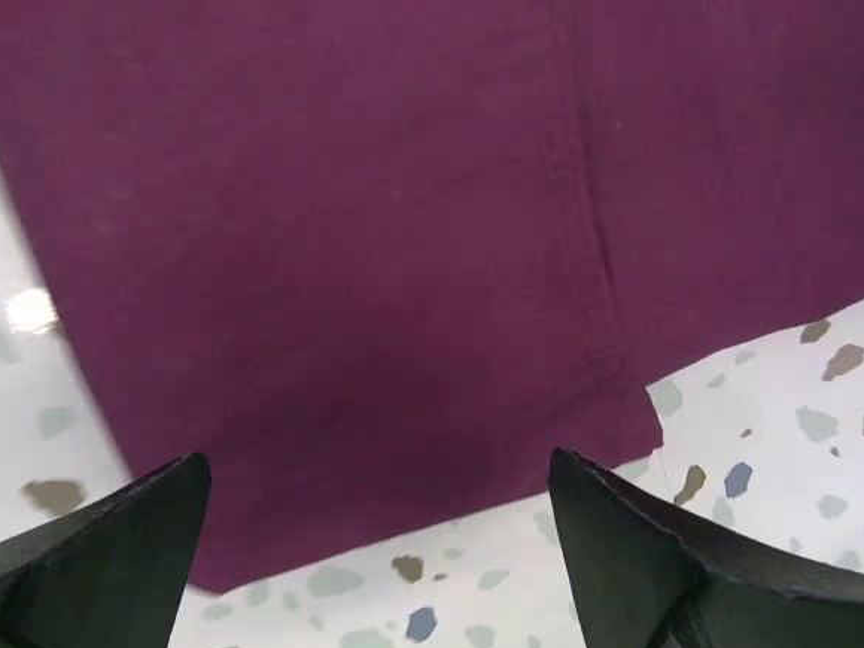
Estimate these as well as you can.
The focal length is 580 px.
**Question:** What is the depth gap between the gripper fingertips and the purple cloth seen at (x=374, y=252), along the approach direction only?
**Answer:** 7.6 centimetres

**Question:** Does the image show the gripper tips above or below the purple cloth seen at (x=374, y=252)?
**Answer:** below

